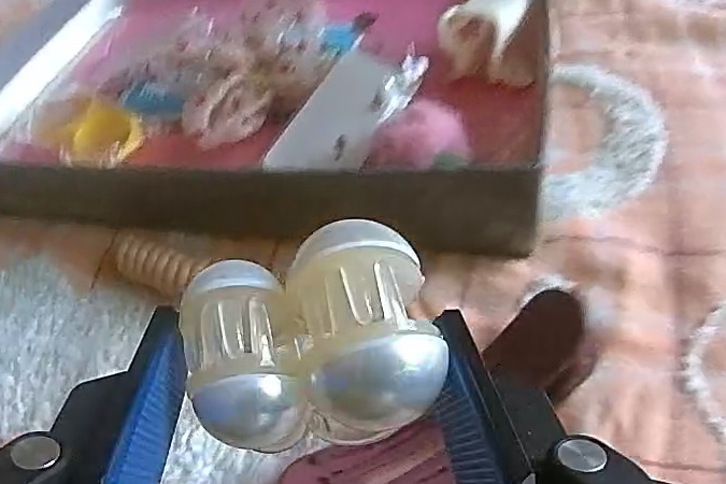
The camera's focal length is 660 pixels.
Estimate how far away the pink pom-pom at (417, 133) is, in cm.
23.5
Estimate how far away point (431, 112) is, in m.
0.236
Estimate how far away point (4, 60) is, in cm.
36.5
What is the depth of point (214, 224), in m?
0.258
